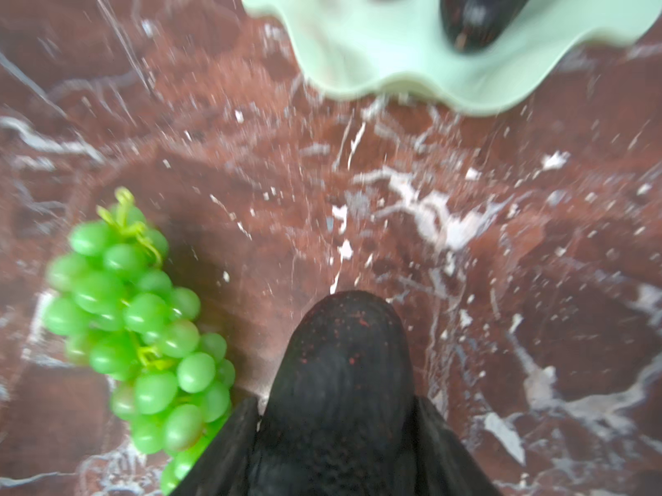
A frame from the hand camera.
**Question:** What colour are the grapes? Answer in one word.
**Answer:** Green

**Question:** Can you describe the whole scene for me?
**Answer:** A dark, rough-skinned oval object sits between black gripper fingers at the bottom, above a reddish-brown marbled surface with white veins. A bunch of grapes lies to the left, and part of a pale bowl with something dark inside is visible at the top.

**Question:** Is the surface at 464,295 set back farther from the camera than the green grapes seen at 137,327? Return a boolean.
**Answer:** True

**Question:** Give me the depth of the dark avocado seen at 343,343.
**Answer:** About 84 mm

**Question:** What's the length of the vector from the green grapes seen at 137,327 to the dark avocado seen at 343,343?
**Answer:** About 113 mm

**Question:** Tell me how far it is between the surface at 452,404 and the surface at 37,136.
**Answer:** About 368 mm

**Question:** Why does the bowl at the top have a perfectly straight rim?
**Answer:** The bowl's rim is actually wavy, not straight.

